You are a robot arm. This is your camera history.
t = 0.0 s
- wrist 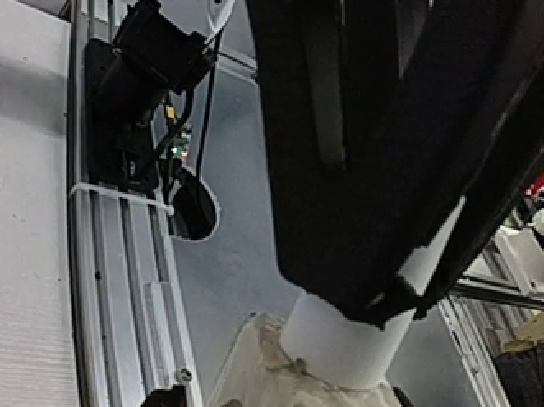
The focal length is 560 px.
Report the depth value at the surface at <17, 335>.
around 358 mm
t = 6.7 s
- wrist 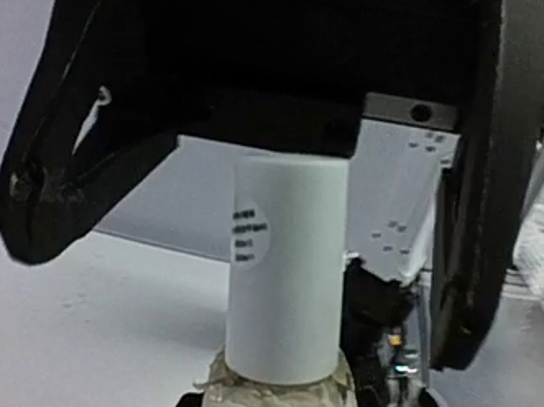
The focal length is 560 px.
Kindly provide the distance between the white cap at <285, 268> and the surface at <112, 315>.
around 608 mm
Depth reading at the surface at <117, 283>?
around 691 mm
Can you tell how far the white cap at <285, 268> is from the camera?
around 77 mm
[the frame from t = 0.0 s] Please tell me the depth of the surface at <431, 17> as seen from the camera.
around 55 mm
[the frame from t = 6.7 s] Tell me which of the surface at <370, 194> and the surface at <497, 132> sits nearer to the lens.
the surface at <497, 132>
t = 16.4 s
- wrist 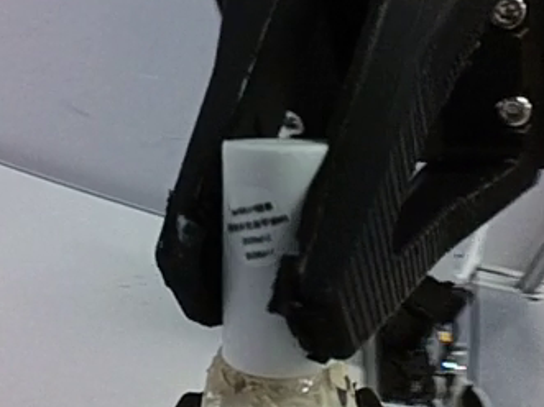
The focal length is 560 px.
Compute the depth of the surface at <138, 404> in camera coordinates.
around 531 mm
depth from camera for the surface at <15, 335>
around 548 mm
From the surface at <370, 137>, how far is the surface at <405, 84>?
around 9 mm
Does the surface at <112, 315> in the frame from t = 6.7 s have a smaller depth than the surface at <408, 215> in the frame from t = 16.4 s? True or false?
false
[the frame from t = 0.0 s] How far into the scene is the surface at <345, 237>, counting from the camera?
around 67 mm
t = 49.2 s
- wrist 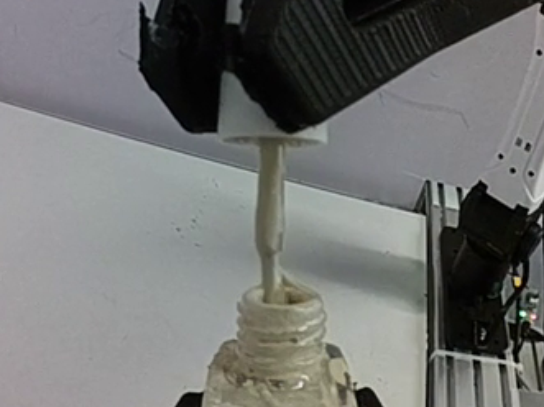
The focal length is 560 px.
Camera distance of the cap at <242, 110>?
around 77 mm
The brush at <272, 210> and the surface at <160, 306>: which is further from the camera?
the surface at <160, 306>
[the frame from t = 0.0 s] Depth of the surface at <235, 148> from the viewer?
around 664 mm
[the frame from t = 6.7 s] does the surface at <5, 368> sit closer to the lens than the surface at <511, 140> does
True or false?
false
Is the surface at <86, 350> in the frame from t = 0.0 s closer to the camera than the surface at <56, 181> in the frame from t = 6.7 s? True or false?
false
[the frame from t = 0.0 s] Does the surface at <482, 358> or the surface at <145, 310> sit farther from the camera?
the surface at <482, 358>
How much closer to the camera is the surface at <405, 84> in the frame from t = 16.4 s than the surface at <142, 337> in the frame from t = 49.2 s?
442 mm
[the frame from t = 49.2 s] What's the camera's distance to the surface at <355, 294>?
around 610 mm
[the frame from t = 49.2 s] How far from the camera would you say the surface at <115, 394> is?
around 461 mm
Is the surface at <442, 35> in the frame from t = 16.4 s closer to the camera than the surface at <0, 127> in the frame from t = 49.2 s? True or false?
true
